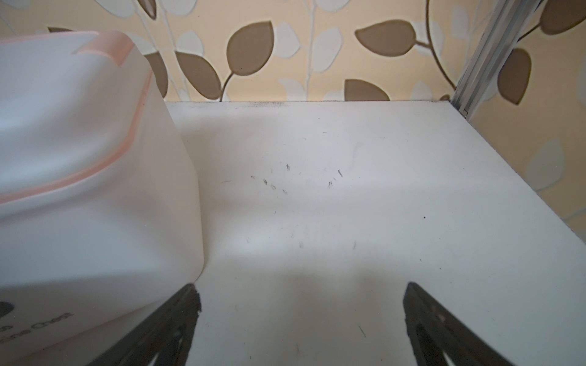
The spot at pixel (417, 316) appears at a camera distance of 8.7 centimetres.
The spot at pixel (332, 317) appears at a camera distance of 16.3 centimetres.
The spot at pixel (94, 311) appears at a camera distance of 15.2 centimetres.
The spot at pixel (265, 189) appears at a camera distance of 26.0 centimetres.
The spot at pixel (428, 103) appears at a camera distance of 40.8 centimetres.
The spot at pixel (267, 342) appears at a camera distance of 15.4 centimetres.
